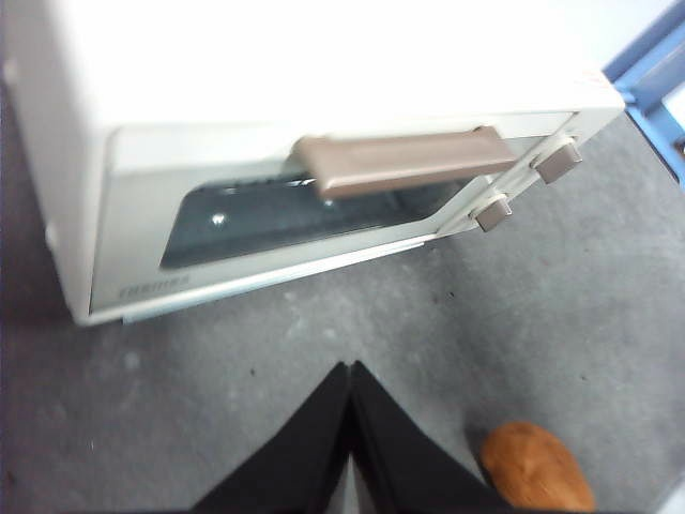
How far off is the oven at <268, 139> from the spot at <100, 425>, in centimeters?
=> approx 20.9 centimeters
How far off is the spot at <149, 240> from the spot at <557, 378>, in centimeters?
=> approx 41.0 centimeters
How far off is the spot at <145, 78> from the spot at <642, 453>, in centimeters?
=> approx 54.7 centimeters
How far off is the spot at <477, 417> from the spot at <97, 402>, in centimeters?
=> approx 29.3 centimeters
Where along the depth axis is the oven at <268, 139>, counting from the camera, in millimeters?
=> Looks like 203 millimeters.
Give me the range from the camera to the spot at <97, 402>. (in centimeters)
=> It's about 29.8 centimeters away.
